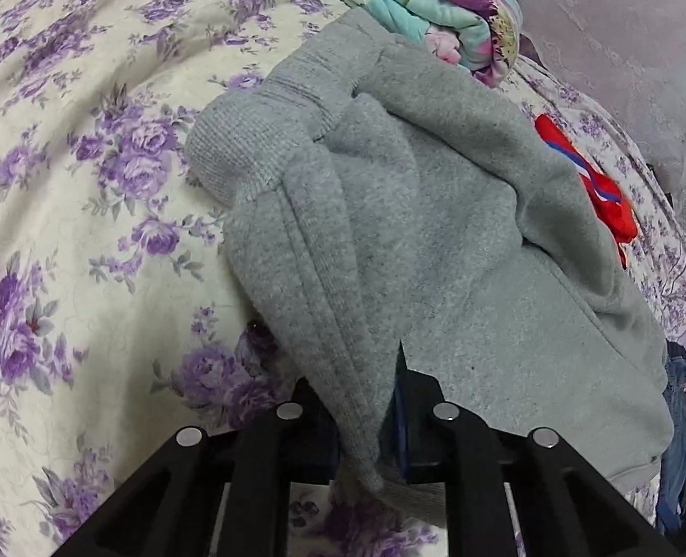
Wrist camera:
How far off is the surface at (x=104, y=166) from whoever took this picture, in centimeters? 10.4 centimeters, roughly.
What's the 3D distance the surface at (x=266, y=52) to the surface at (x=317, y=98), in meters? roughly 0.090 meters
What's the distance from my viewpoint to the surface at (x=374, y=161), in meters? I'd estimate 0.135 meters.
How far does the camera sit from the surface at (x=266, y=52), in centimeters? 17.8 centimeters.
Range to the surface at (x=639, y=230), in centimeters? The surface at (x=639, y=230) sits about 49.0 centimeters away.
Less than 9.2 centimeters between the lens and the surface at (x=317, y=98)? No
